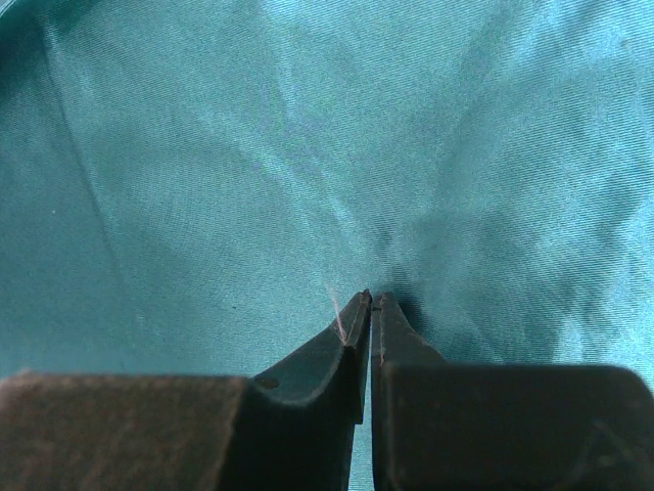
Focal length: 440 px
Measured from the fingertips, the cloth seen at (531, 163) is 6.8 centimetres away.
